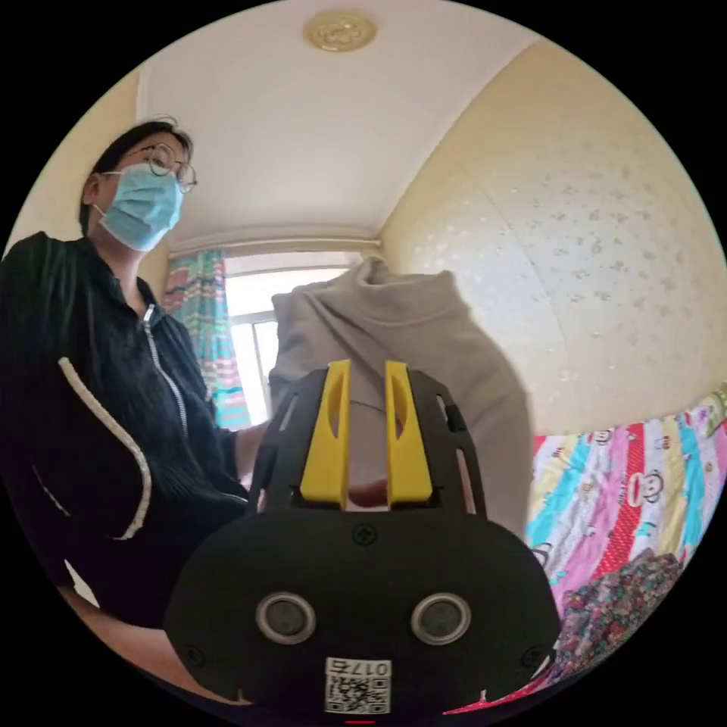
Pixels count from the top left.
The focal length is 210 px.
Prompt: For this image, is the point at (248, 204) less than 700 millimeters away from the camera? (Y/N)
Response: N

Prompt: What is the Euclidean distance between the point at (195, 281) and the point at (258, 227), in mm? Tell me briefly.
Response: Going straight from the point at (195, 281) to the point at (258, 227) covers 932 millimeters.

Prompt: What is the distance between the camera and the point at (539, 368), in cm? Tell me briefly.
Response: The point at (539, 368) is at a depth of 116.5 centimeters.

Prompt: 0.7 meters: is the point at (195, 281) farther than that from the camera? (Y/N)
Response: Y

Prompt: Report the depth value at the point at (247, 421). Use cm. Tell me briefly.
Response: Looking through the camera, the point at (247, 421) is about 149.8 centimeters away.

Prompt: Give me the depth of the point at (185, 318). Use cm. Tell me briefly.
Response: The range from the camera to the point at (185, 318) is 148.0 centimeters.

